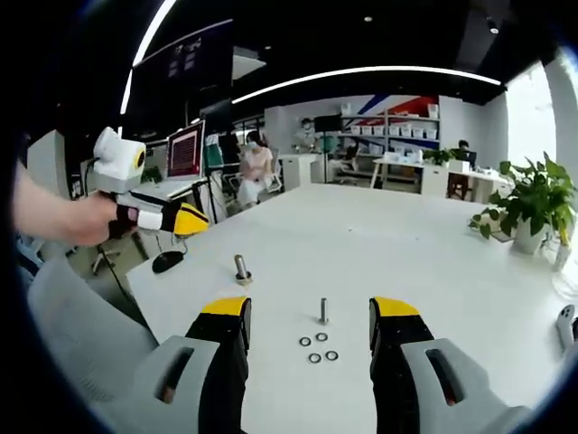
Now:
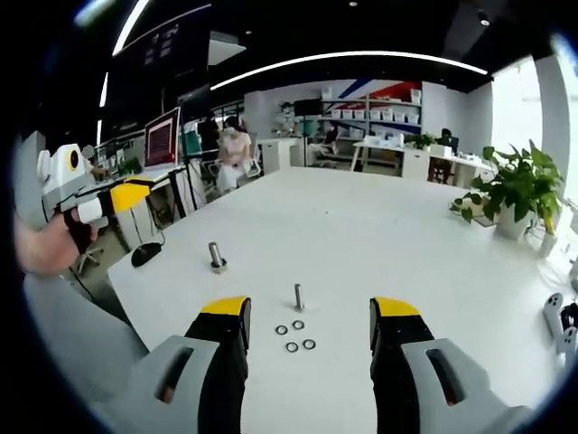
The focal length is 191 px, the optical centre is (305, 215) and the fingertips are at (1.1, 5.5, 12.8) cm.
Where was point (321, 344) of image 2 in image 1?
[343, 356]
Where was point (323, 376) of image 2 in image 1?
[344, 386]
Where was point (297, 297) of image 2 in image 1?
[322, 310]
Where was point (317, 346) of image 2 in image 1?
[339, 358]
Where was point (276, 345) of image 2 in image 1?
[299, 356]
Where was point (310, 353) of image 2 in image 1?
[332, 364]
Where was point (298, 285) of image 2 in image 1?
[324, 299]
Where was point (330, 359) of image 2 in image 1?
[351, 370]
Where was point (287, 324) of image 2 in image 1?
[311, 336]
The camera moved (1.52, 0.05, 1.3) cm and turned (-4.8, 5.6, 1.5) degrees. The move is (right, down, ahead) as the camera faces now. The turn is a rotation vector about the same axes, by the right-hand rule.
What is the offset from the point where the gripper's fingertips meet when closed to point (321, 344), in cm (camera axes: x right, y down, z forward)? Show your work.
Match in image 1: (343, 356)
Lens distortion: too large to triangulate
Estimated depth ≈ 22.7 cm
Right of the camera ≈ 2.3 cm
Down from the camera ≈ 18.6 cm
Offset = (right, down, depth) − fingertips = (2.3, 18.6, 22.7) − (1.1, 5.5, 12.8) = (1.2, 13.1, 9.9) cm
If I closed now, would that point be between the fingertips? no
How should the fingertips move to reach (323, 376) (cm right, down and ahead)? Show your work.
Match in image 1: (344, 386)
Lens distortion: too large to triangulate
Estimated depth ≈ 18.0 cm
Right of the camera ≈ 2.3 cm
Down from the camera ≈ 20.9 cm
Offset = (right, down, depth) − fingertips = (2.3, 20.9, 18.0) − (1.1, 5.5, 12.8) = (1.2, 15.4, 5.2) cm
If I closed now, would that point be between the fingertips? no
